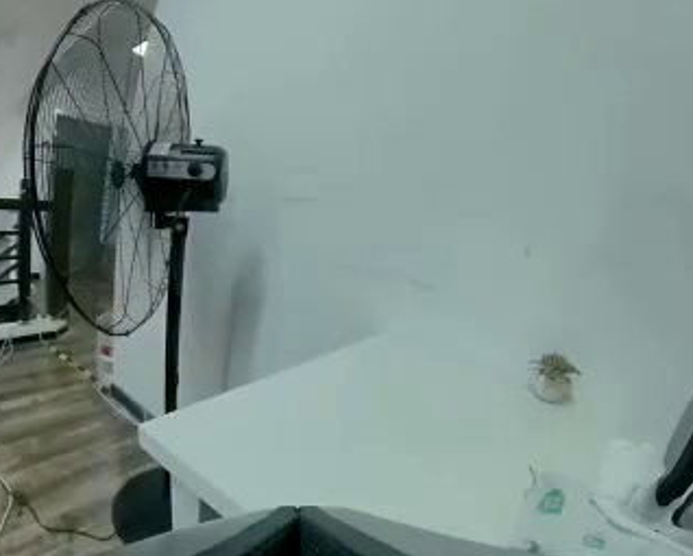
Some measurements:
camera-to-spot at <404, 79> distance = 738 mm.
closer to viewer the spot at <277, 44> vs the spot at <513, 140> = The spot at <513, 140>.
distance from camera to the spot at <190, 184> = 663 mm.
the spot at <264, 118> camera distance = 909 mm.
camera-to-spot at <249, 293> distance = 921 mm.
estimated 3D distance, the spot at <404, 79> to the spot at <317, 88> = 230 mm.
the spot at <277, 44> ↔ the spot at <190, 184> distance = 557 mm.
measured depth of the spot at <317, 88> = 837 mm.
